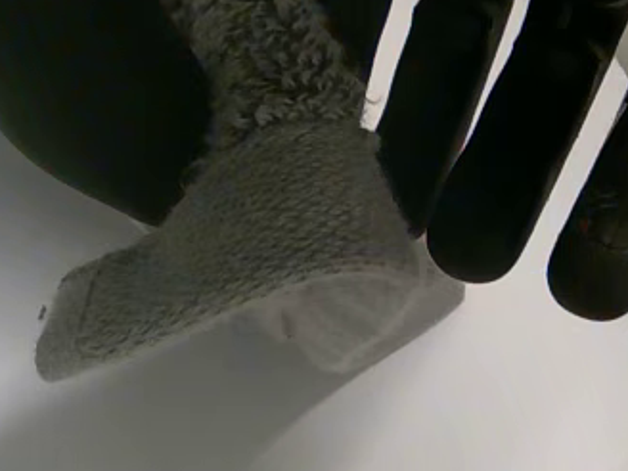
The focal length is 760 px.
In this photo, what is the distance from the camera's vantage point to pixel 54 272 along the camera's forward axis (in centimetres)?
29.2

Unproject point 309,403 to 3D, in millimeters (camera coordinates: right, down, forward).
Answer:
(-2, 74, 329)

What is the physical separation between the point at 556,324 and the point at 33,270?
0.30 meters

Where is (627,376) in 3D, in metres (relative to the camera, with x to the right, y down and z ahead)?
(0.204, 0.091, 0.472)

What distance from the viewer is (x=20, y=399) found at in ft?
0.87

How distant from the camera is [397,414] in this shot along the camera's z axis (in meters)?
0.35

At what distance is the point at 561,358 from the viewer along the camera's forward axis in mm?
441

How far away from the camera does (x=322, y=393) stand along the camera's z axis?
13.18 inches

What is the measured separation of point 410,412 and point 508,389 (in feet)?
0.25

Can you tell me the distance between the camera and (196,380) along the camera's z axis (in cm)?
30.4

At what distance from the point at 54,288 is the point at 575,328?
31.7 centimetres

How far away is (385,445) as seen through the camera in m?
0.34

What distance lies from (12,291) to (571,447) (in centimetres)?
30.3

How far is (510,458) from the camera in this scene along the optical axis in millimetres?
380

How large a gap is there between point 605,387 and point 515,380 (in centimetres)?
8.4

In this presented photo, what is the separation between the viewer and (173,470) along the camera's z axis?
0.28m

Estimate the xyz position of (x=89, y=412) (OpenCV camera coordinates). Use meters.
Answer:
(-0.081, 0.064, 0.275)
